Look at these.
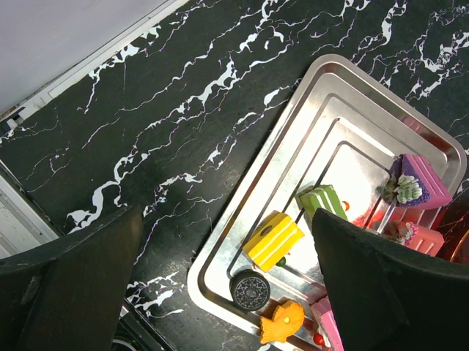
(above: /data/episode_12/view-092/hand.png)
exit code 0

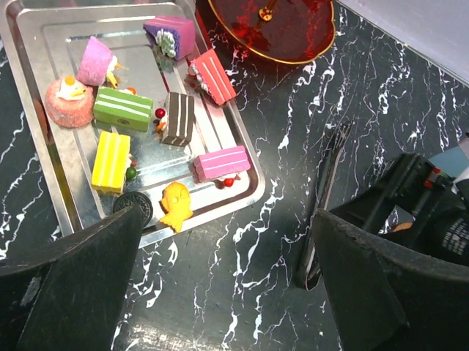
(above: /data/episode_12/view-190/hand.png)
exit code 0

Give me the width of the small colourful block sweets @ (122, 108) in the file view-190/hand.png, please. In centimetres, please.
4.4cm or so.

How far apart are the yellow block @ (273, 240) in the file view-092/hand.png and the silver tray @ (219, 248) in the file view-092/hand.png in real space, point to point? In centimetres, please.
The distance is about 6.5cm.

